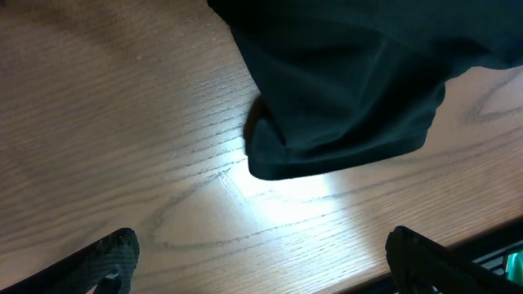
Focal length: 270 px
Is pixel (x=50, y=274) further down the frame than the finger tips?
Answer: Yes.
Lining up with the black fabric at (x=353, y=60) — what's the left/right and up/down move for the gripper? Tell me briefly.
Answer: Approximately 2.4 inches right and 1.8 inches up.
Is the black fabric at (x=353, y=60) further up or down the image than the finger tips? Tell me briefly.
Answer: The black fabric at (x=353, y=60) is further up in the image.
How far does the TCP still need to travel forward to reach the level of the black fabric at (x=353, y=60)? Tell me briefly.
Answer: 4.4 inches from the fingertips.
